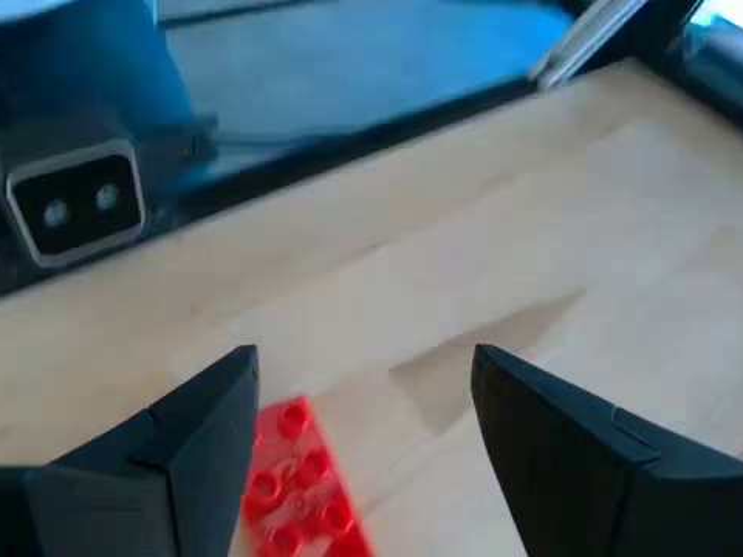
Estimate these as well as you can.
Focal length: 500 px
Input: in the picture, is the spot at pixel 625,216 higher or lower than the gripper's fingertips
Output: higher
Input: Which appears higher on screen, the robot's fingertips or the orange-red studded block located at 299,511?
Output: the robot's fingertips
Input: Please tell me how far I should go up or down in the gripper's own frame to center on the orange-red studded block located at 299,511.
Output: down 58 mm
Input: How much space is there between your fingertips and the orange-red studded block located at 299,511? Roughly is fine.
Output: approx. 62 mm
